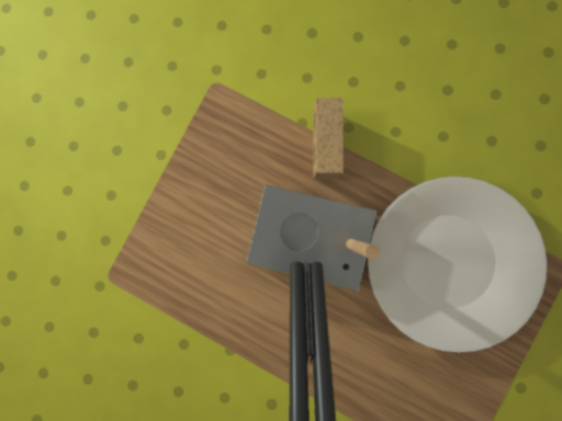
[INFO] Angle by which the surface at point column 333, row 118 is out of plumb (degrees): 90
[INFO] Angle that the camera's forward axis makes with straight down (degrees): 3
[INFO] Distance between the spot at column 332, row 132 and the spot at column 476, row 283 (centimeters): 18.4
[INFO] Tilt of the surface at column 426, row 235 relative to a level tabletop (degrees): 0
